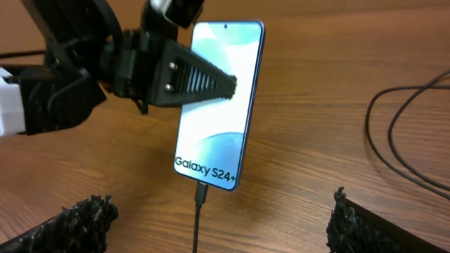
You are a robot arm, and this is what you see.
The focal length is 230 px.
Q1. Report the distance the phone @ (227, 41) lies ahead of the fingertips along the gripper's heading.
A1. Approximately 0.154 metres.

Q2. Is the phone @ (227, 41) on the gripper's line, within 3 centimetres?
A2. No

